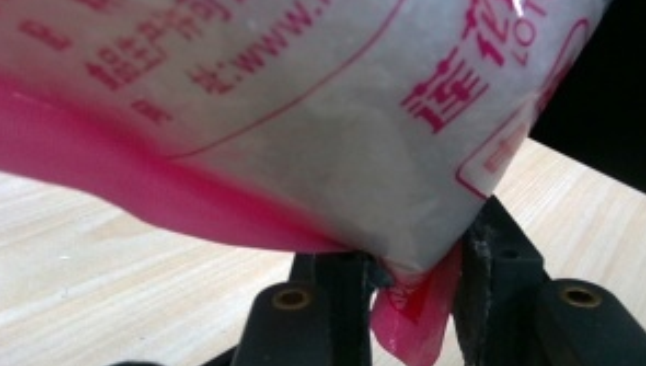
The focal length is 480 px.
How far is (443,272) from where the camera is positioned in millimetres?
85

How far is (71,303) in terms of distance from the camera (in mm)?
158

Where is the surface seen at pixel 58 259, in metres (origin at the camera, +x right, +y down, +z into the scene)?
(-0.092, 0.027, 0.173)

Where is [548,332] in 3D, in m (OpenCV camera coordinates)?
(0.033, 0.022, 0.065)

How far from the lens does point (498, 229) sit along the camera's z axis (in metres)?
0.08

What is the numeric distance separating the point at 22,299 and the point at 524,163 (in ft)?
0.94

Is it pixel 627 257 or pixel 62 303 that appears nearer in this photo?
pixel 62 303

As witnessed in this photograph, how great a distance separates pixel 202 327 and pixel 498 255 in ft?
0.37

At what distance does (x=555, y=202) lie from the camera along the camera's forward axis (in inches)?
10.75

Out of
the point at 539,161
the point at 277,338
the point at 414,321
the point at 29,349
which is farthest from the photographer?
the point at 539,161

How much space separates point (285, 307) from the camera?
69 millimetres

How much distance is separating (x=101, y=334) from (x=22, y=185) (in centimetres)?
8.8

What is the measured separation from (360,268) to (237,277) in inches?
4.47

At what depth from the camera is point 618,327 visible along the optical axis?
0.06 m

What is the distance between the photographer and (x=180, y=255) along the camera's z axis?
0.18 meters

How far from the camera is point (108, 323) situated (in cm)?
15.4

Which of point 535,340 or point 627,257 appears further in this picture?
point 627,257

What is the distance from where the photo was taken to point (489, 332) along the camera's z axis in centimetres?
7.5

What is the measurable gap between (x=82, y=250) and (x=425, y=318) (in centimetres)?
13.9

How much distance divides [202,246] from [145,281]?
2.6cm

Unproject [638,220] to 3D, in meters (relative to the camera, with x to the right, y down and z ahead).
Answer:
(0.196, 0.023, 0.277)

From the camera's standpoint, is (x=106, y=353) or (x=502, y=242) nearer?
(x=502, y=242)

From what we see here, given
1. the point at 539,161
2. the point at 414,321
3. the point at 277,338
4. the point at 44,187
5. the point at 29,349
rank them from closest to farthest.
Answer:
the point at 277,338 → the point at 414,321 → the point at 29,349 → the point at 44,187 → the point at 539,161
